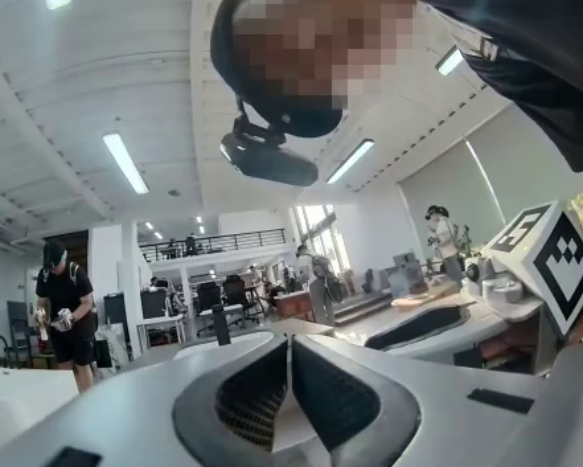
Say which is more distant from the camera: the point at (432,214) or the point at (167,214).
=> The point at (167,214)
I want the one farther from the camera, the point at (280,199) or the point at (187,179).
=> The point at (280,199)
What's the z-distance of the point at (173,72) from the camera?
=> 142 centimetres
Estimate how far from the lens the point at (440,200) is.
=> 357 centimetres
